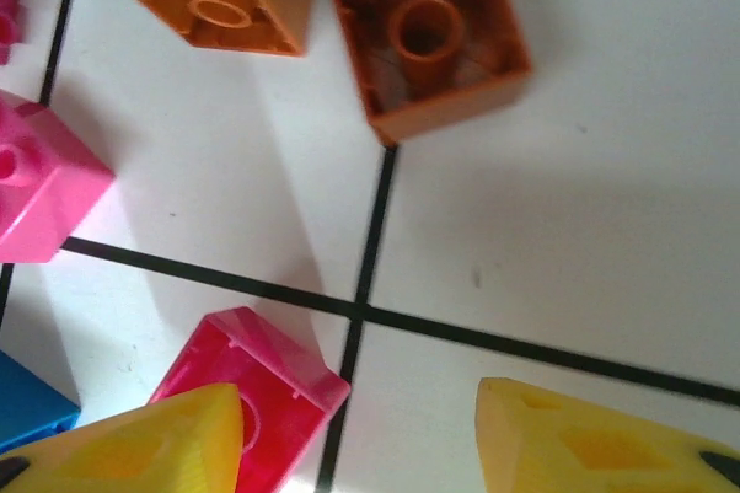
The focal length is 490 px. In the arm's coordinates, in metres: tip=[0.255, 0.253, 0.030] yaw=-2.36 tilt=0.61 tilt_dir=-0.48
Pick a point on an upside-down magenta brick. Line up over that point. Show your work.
Upside-down magenta brick: at (262, 396)
Going straight down, the gripper lands at: (374, 386)
Gap right in the image ≈ -0.020 m
Gap up in the image ≈ 0.001 m
Image right, in the arm's axes = (cos(yaw), sin(yaw)) = (cos(-2.36), sin(-2.36)) = (-0.710, -0.704)
Image up, in the arm's axes = (-sin(yaw), cos(yaw)) = (0.704, -0.710)
Move = gap right × image right + gap up × image up = -0.020 × (-0.710, -0.704) + 0.001 × (0.704, -0.710) = (0.015, 0.013) m
Goal = tip + move = (0.255, 0.253) + (0.015, 0.013) = (0.270, 0.266) m
Length of the move = √(0.015² + 0.013²) = 0.01985 m
Lined up to begin with (within 0.02 m)? 0.01985 < 0.02, so yes
